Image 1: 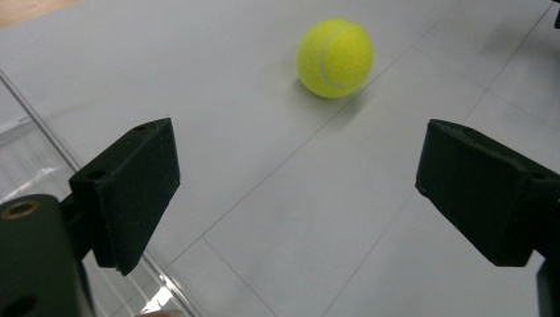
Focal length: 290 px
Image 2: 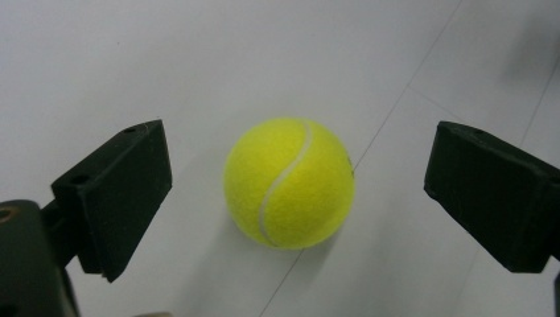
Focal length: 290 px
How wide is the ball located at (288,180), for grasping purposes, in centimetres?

6.1

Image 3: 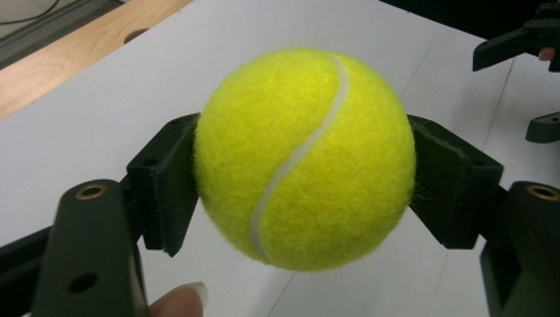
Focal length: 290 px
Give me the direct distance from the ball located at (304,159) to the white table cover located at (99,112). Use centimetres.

27.6

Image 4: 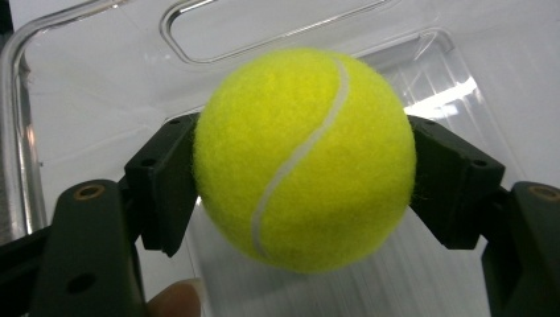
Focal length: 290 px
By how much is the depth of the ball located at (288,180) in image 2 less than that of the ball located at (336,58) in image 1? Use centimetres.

10.7

